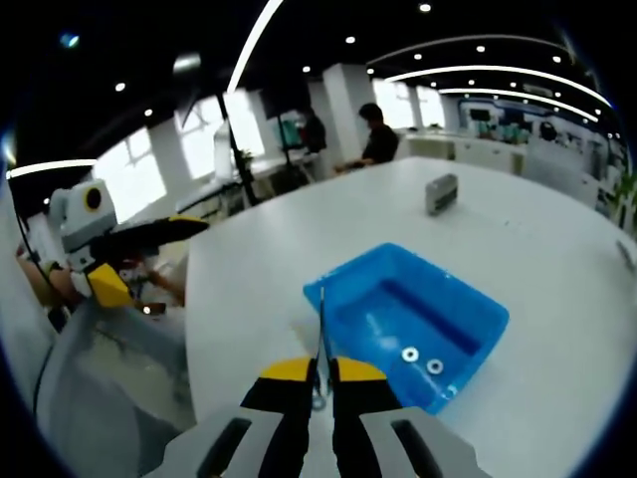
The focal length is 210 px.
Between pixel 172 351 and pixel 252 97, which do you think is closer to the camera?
pixel 172 351

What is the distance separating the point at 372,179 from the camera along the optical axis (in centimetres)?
70.9

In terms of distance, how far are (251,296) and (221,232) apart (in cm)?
36.8

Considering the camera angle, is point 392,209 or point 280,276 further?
point 392,209

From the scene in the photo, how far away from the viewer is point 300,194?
722 millimetres

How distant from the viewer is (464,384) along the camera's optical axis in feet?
0.302

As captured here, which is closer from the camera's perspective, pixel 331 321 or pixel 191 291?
pixel 331 321

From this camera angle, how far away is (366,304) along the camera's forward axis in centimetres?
24.0

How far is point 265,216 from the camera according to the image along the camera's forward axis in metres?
0.602

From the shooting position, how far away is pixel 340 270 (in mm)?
226

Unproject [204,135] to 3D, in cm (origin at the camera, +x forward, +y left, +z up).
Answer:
(304.6, 219.2, 223.4)

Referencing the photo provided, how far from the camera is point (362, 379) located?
76 mm

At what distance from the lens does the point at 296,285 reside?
30.4 cm

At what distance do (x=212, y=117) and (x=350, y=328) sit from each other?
171.87 inches

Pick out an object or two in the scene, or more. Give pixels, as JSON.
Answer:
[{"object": "blue container", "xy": [476, 351]}, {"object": "tweezers", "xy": [321, 324]}]

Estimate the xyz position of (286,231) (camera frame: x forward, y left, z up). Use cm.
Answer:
(47.3, 8.1, 5.4)

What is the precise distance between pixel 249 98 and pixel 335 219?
425.5cm

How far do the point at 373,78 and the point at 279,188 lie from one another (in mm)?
4068
